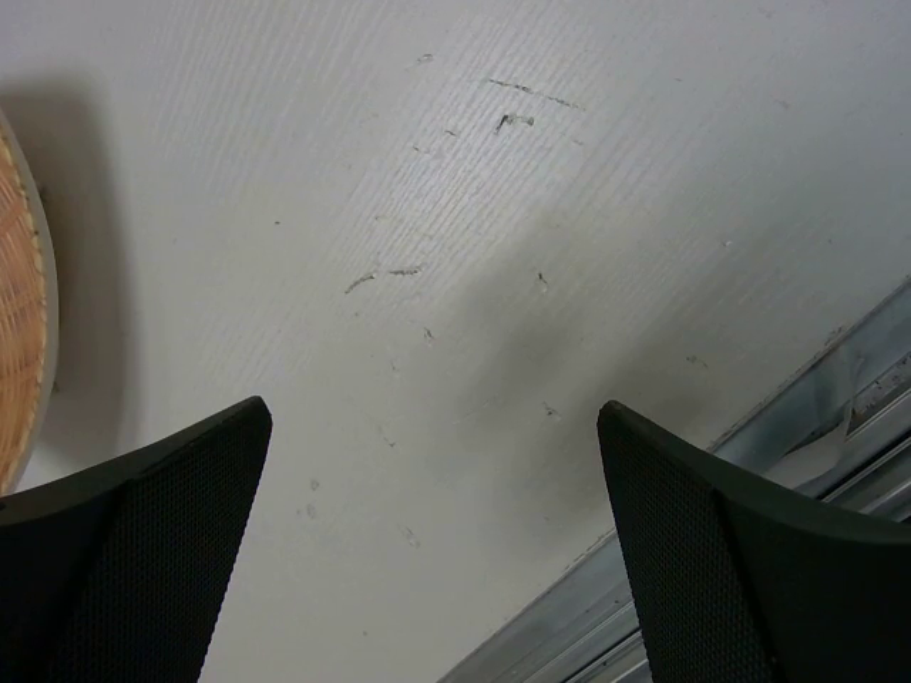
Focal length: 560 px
Measured from the fingertips, the basket at pixel 17,285 is 26 centimetres away.
